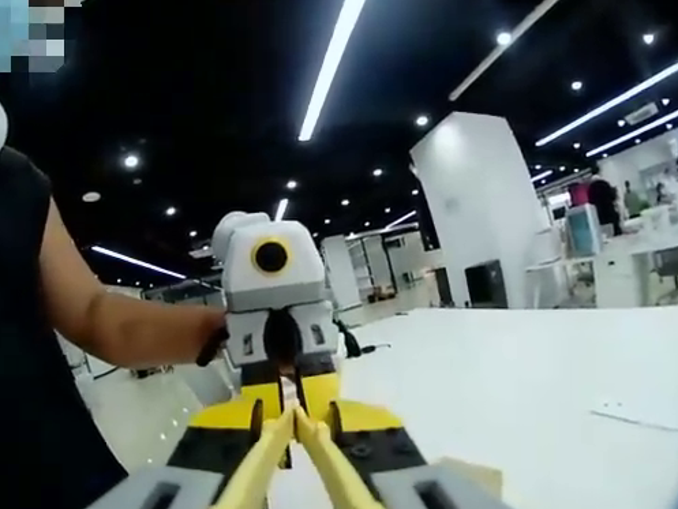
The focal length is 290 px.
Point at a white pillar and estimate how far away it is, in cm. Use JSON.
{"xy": [334, 250], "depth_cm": 566.6}
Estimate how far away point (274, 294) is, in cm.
22.0
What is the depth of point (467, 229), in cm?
277.9
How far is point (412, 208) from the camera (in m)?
5.046
